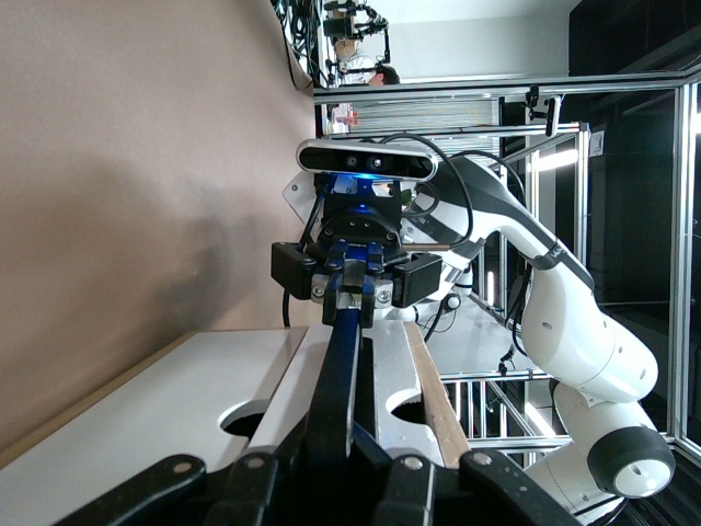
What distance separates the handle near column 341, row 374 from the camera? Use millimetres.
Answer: It's roughly 158 millimetres from the lens.
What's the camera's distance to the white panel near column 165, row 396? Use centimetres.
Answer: Roughly 25.2 centimetres from the viewpoint.
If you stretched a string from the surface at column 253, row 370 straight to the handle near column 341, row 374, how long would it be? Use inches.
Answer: Around 5.7 inches, point to point.
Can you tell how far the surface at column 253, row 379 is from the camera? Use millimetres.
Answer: It's 269 millimetres away.
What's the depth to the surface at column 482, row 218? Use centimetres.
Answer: Its depth is about 51.6 centimetres.
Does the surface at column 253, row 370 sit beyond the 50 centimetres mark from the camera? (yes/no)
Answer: No
